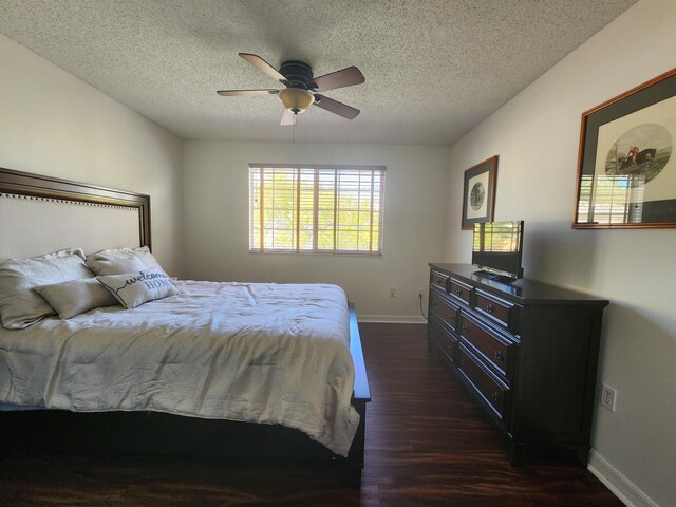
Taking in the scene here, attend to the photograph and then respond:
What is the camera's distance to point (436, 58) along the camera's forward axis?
1.82m

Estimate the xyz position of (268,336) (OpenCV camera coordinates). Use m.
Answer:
(-0.36, 0.43, 1.42)

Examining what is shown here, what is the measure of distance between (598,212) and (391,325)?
256 centimetres

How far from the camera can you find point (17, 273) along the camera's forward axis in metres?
1.59

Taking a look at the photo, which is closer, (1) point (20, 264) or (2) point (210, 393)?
(2) point (210, 393)

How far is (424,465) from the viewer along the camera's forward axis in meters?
1.52

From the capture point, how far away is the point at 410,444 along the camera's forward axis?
1.67m

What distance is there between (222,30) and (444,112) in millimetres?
1992

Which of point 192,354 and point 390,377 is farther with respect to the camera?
point 390,377

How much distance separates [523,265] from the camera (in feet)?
6.99

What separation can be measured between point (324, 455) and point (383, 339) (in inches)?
74.5

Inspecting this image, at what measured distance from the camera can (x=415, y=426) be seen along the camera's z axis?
71.5 inches

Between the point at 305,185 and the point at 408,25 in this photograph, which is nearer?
the point at 408,25

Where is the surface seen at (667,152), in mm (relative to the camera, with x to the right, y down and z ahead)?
(1437, -441, 1202)

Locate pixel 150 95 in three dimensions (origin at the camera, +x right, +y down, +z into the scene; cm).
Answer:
(-167, -141, 245)

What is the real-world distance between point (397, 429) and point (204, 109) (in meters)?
3.20

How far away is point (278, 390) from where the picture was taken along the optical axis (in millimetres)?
1356

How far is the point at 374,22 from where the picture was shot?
60.4 inches

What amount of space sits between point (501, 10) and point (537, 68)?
715mm

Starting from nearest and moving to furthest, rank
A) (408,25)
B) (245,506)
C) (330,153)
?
(245,506)
(408,25)
(330,153)

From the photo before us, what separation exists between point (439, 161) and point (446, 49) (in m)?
2.06

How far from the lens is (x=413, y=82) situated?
6.98 feet

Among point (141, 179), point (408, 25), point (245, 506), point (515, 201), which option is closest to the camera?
point (245, 506)
